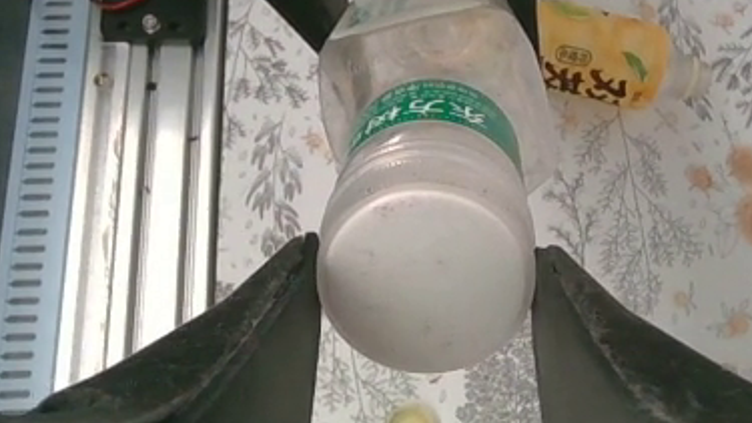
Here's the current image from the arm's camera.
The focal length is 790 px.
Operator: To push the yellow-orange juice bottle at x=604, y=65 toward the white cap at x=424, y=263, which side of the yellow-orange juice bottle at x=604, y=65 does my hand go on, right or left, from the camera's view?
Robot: right
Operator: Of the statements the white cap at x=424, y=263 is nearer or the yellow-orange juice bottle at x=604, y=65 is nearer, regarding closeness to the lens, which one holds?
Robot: the white cap is nearer
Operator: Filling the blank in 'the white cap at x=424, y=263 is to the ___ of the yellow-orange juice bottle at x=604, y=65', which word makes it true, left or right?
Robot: left
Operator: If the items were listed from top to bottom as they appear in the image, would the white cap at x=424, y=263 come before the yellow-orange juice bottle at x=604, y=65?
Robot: no
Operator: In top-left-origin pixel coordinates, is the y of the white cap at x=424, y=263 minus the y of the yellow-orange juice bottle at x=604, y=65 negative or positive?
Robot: positive
